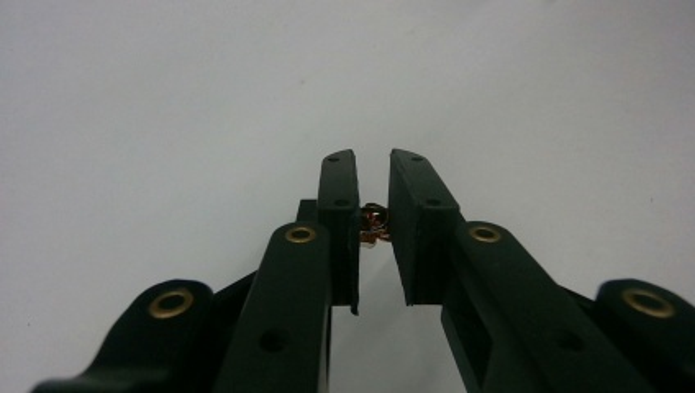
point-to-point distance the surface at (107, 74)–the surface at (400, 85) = 6.4 in
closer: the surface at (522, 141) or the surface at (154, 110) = The surface at (522, 141)
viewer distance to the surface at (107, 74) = 7.8 in
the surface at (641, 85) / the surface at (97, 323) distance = 9.9 in
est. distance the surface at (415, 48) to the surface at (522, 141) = 3.0 in
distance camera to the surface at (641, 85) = 6.4 in
